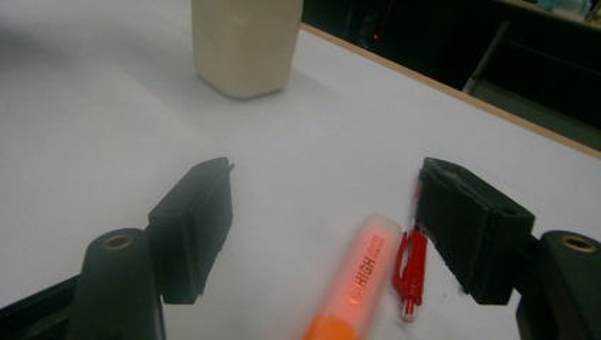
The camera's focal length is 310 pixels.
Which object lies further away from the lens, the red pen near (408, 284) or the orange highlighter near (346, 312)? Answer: The red pen
